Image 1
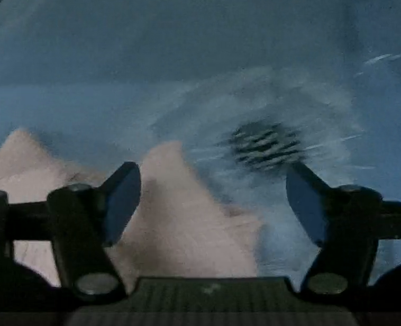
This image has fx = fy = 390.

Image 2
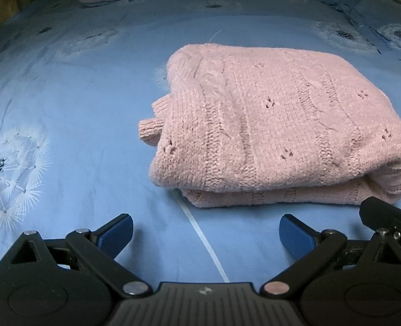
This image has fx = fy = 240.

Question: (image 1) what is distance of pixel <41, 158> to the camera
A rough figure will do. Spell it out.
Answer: two hundred twenty-two millimetres

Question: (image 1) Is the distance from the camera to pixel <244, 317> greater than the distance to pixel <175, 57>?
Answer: no

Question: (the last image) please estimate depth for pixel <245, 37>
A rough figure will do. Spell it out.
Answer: three hundred ninety-six millimetres

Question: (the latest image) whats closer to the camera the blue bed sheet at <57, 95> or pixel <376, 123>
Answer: pixel <376, 123>

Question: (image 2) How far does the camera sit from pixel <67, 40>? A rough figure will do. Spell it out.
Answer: four hundred eighty-eight millimetres

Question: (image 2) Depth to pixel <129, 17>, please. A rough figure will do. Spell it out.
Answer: five hundred fifty-six millimetres

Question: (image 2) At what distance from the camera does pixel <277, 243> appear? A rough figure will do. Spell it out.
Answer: one hundred fifty-three millimetres

